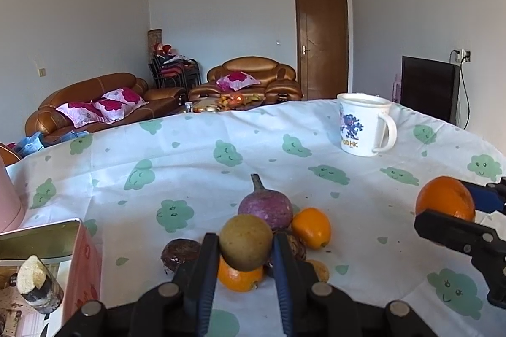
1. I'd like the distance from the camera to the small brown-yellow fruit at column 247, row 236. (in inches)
4.3 inches
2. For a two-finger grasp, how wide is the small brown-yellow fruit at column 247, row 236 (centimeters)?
2.3 centimeters
